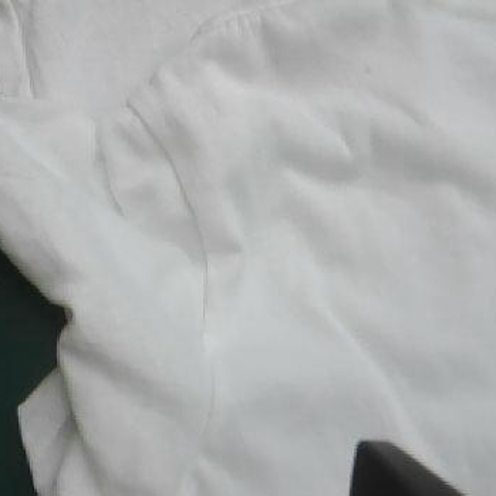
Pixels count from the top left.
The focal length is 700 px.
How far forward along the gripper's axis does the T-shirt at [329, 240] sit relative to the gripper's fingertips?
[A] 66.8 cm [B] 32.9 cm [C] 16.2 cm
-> [C]
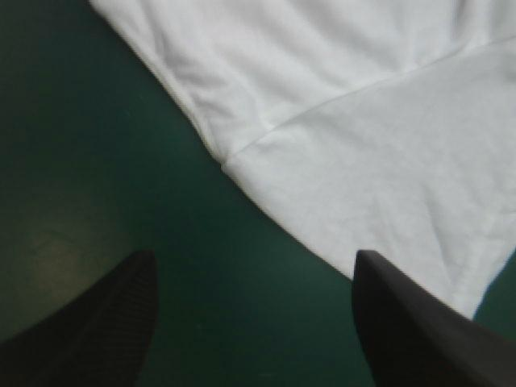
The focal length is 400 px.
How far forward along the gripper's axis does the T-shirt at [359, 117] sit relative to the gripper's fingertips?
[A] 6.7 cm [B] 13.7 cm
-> [B]
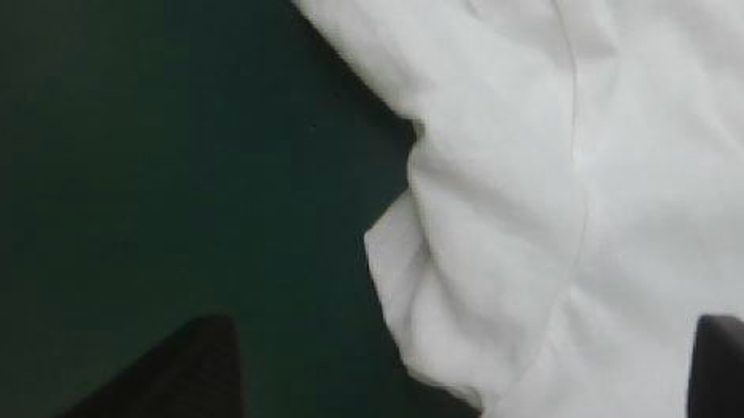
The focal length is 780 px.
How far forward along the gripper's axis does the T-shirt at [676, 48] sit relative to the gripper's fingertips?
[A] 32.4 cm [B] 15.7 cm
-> [B]
